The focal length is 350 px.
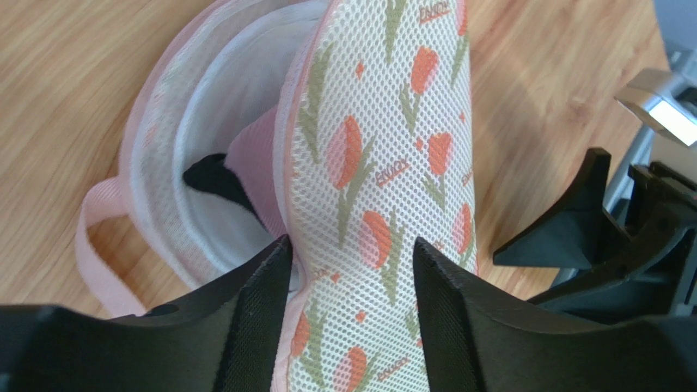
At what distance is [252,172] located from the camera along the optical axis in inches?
5.75

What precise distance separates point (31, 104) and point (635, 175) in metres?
0.341

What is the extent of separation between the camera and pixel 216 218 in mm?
177

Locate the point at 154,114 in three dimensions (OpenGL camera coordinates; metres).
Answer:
(-0.082, 0.035, -0.144)

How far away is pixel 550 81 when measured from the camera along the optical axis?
1.011 ft

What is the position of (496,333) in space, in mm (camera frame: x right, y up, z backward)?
(26, -24, -63)

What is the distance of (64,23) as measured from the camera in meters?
0.140

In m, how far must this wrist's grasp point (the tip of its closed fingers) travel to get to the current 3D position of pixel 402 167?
0.050

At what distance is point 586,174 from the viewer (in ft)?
0.869

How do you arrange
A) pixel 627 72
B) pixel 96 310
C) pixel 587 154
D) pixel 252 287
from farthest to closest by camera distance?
pixel 627 72, pixel 587 154, pixel 96 310, pixel 252 287

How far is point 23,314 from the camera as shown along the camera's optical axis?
0.033 m

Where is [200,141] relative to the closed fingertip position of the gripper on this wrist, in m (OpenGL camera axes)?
(-0.070, 0.046, -0.014)

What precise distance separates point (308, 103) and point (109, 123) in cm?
9.2

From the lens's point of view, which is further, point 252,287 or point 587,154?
point 587,154

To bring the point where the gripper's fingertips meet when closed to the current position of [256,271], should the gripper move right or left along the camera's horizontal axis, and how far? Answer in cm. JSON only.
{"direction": "left", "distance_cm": 2.7}

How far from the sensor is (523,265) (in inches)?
11.83

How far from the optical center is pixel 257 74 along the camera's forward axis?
172mm

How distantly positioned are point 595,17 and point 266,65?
0.322m

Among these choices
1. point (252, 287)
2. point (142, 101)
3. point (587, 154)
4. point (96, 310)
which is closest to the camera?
point (252, 287)

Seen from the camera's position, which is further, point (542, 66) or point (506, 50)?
point (542, 66)

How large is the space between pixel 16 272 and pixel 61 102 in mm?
75

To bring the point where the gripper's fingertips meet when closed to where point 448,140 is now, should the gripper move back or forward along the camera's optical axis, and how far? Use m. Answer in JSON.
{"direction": "forward", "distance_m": 0.045}

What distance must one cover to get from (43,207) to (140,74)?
0.230 feet

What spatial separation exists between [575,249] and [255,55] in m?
0.277

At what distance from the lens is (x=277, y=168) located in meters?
0.135

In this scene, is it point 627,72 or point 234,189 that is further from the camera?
point 627,72

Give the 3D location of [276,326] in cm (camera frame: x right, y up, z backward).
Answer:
(-2.6, -4.2, -11.8)
